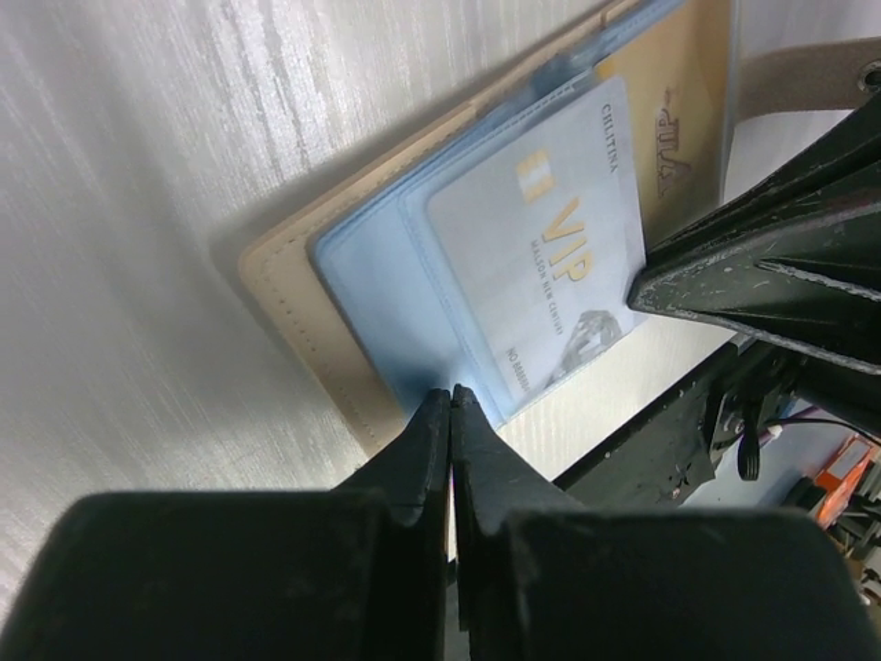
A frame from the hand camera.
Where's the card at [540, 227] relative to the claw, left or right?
right
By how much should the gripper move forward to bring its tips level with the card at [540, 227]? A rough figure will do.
3 cm
